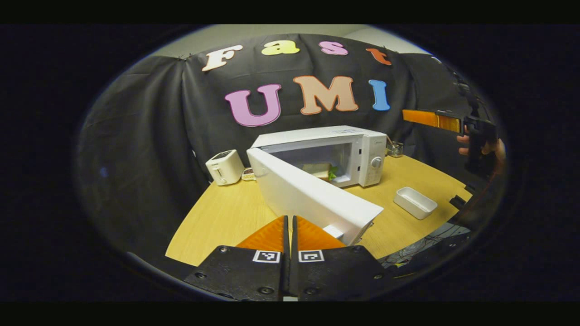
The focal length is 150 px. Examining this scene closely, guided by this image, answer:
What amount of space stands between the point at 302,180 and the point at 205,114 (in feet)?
2.51

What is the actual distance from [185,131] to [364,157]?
893mm

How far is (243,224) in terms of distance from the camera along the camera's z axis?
37.4 cm

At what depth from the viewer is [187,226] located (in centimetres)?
35.2

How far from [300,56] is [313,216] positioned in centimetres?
83.4

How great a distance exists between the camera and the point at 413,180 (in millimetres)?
426

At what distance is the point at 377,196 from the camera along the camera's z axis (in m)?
0.40

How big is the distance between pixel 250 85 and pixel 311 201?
0.73m

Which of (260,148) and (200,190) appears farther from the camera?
(200,190)

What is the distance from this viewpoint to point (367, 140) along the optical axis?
367 mm

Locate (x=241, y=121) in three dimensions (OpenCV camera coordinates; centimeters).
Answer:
(-26.1, -27.1, 71.2)

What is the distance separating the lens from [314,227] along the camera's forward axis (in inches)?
4.64

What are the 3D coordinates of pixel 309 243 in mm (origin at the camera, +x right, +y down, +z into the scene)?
(14, 64, 89)

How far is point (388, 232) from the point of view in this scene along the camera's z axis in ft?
0.82

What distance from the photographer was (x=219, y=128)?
0.71 metres

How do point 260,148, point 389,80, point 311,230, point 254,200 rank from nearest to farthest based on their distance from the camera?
point 311,230 < point 260,148 < point 254,200 < point 389,80

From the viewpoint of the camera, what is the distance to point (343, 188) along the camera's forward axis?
48.2 cm

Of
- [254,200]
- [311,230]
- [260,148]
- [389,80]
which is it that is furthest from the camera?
[389,80]

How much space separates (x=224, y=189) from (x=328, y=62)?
0.93 meters

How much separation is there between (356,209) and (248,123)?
73.4 cm

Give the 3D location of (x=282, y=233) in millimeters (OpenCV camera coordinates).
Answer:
(-6, 62, 103)

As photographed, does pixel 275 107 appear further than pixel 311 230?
Yes

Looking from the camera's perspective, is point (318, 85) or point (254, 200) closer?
point (254, 200)
